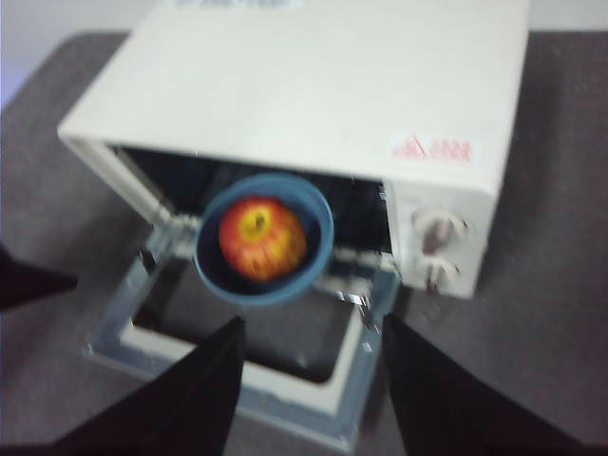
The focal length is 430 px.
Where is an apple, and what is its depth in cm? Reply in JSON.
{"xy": [262, 239], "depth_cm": 35.0}
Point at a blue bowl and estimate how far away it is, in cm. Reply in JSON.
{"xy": [296, 192], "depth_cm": 36.7}
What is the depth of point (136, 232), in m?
0.563
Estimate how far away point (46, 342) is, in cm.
50.2
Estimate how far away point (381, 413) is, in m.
0.395
